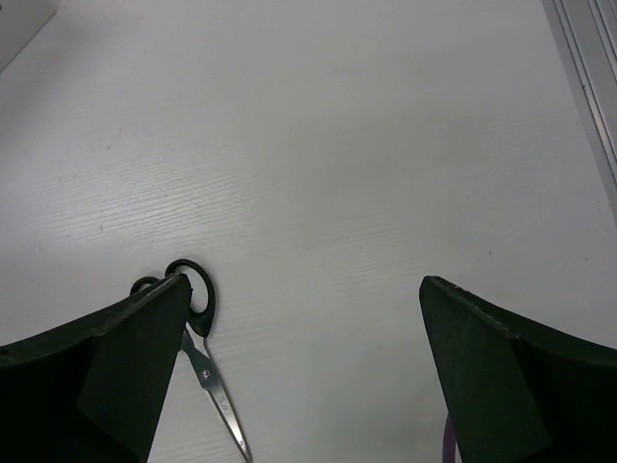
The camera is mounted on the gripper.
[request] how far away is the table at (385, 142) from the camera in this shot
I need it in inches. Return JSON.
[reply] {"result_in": 12.4}
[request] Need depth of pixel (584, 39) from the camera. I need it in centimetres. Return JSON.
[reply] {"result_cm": 35.2}
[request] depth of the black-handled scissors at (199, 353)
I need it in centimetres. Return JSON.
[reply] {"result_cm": 28.9}
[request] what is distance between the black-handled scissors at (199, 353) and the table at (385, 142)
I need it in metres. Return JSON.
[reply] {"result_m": 0.218}
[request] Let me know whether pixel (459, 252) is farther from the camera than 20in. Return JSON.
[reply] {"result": false}
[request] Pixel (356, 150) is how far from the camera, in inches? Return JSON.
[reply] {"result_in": 12.4}
